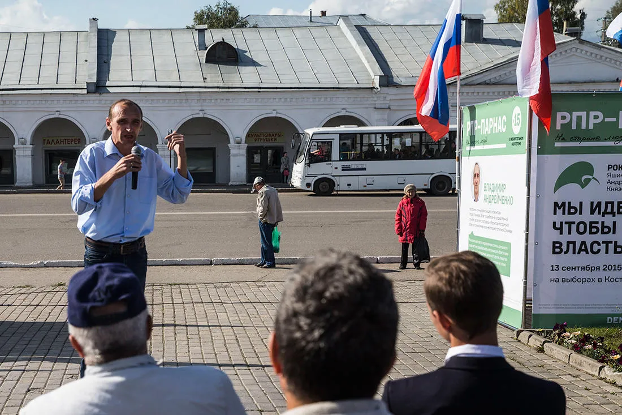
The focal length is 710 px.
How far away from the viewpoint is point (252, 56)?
37312 mm

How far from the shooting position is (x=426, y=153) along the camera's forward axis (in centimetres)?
2933

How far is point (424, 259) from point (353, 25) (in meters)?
29.7

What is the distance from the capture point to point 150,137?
36.7 meters

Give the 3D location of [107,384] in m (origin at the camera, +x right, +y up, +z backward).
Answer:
(-0.64, -0.55, -2.22)

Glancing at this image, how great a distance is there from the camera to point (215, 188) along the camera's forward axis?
31453 mm

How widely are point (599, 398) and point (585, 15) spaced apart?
197 feet

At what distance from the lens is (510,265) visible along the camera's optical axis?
744 cm

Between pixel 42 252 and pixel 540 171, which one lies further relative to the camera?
pixel 42 252

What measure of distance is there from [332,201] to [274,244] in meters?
12.7

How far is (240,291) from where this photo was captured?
977cm

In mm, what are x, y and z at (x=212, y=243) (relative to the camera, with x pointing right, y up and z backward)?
(-2030, -737, -14711)

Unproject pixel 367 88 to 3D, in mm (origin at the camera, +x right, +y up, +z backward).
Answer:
(2700, 5699, -34125)

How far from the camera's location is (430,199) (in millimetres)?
26734

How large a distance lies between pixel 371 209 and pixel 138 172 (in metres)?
16.9

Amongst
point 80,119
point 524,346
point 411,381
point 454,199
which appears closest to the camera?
point 411,381

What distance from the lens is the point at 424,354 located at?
21.4 feet

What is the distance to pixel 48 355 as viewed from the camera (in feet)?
20.9

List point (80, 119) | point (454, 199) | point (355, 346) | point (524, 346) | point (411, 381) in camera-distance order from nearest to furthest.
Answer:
point (355, 346) → point (411, 381) → point (524, 346) → point (454, 199) → point (80, 119)

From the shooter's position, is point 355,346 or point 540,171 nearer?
point 355,346

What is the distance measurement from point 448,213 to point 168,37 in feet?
78.8

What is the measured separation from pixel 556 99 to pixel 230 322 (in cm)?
411

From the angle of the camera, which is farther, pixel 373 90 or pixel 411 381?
pixel 373 90
